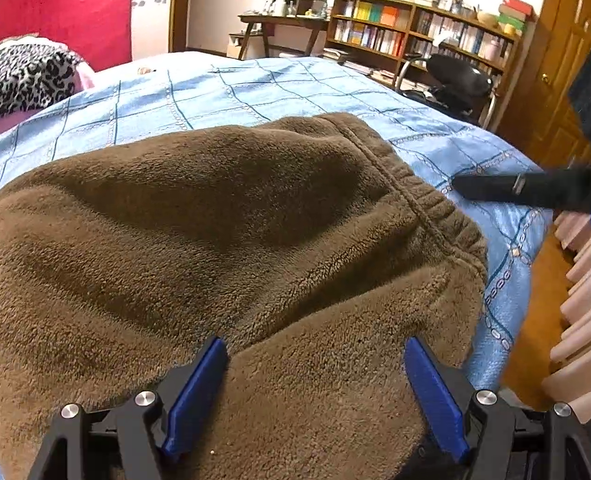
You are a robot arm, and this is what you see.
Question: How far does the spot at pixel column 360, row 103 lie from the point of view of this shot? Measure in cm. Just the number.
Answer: 58.6

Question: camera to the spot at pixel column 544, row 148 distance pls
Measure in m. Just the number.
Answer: 1.378

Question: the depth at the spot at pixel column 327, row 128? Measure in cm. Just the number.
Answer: 17.1

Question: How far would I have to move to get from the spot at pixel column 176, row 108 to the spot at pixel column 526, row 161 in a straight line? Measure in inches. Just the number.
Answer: 28.3

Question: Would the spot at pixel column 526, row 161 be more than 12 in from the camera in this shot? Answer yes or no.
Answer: yes

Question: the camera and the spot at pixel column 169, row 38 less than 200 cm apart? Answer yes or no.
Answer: no

